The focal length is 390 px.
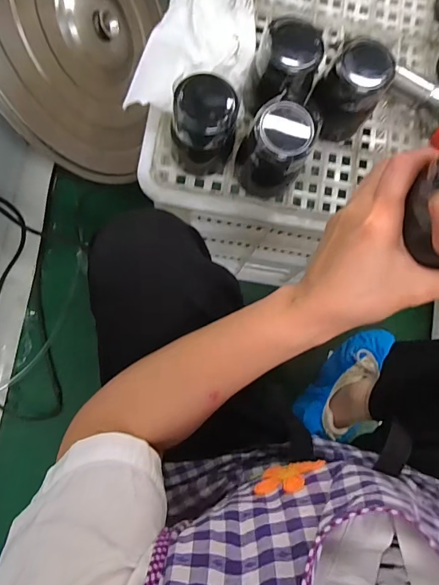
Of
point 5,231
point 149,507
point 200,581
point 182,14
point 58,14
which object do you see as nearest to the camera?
point 200,581

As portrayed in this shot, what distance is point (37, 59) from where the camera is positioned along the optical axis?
540 millimetres

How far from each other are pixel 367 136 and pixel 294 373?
48.9 centimetres

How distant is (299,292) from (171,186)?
0.740 feet

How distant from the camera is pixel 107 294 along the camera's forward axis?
35.4 cm

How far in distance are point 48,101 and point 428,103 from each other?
1.646ft

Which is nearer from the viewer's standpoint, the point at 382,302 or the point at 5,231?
the point at 382,302

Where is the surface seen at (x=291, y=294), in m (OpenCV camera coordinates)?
(0.052, 0.002, 0.277)

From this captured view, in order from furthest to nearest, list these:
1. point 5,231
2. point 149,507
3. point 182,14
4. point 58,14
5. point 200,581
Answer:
point 5,231
point 58,14
point 182,14
point 149,507
point 200,581

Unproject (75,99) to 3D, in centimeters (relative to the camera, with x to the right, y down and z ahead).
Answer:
(-22.5, -30.1, 60.1)

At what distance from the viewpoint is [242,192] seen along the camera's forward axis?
43.8cm

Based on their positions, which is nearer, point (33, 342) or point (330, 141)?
point (330, 141)

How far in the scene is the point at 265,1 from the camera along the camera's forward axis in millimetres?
469

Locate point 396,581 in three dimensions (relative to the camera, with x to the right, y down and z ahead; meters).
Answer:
(0.097, 0.158, 0.211)

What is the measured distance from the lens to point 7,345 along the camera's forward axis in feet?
2.33

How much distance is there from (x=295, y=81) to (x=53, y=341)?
61.0cm

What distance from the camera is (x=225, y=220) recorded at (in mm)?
505

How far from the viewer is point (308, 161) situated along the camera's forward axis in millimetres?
451

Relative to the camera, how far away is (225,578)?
0.642 feet

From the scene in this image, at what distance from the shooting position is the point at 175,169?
43.2 centimetres

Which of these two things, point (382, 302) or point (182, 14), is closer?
point (382, 302)

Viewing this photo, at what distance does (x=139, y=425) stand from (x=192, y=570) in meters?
0.12

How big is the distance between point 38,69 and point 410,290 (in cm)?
57.1
